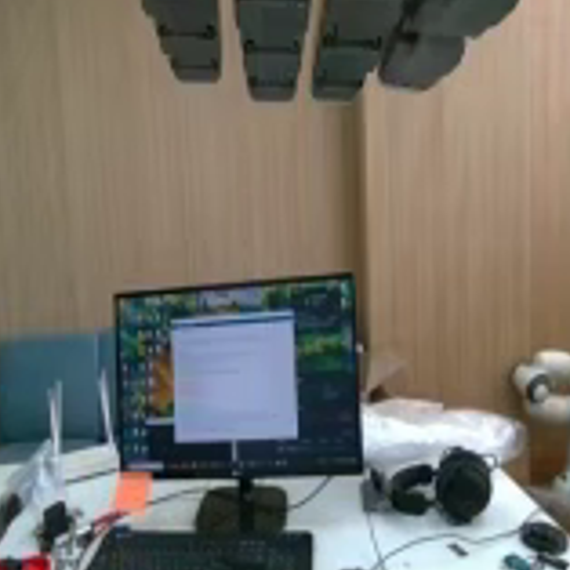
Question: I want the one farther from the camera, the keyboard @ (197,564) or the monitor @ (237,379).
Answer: the monitor

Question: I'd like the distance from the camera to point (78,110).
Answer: 2.63 m

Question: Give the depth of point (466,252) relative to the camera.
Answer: 2.66 m

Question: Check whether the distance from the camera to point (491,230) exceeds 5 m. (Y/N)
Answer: N

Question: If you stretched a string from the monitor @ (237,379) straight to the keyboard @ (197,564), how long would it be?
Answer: 0.30 m

